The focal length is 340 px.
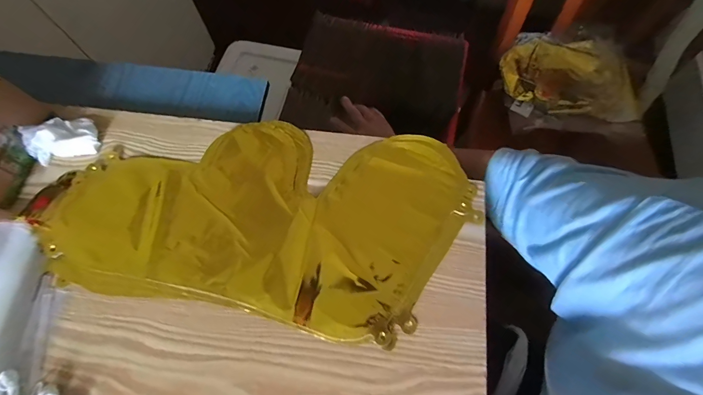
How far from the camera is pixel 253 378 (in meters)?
0.307

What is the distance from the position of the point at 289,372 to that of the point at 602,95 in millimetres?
793

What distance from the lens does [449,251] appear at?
1.124 ft

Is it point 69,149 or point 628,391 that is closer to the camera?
point 628,391

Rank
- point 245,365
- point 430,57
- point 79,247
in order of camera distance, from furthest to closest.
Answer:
point 430,57 > point 79,247 > point 245,365

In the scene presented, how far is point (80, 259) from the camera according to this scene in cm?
34.2

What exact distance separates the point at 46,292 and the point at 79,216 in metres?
0.078

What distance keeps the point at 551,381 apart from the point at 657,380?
100mm

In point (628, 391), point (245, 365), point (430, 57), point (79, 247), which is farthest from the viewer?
point (430, 57)

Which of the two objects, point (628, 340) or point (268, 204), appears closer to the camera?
point (628, 340)

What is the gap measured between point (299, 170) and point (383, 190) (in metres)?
0.096

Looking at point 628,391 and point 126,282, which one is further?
point 126,282

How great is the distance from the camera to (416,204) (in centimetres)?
35.5

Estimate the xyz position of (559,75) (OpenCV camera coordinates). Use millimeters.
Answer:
(434, -255, 704)

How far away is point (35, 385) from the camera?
0.303 m

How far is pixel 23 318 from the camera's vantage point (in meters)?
0.323

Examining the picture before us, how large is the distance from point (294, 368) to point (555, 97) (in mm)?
696

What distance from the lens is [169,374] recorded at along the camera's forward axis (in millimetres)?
310

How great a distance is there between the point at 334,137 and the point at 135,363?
29.7 cm

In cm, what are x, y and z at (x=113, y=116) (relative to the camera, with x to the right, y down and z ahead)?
(-28.8, -9.8, 40.7)

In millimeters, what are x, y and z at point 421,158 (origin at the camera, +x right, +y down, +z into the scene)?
(77, -43, 372)

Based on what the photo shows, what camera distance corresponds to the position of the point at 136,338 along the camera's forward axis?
1.046 ft

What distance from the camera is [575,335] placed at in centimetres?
29.4
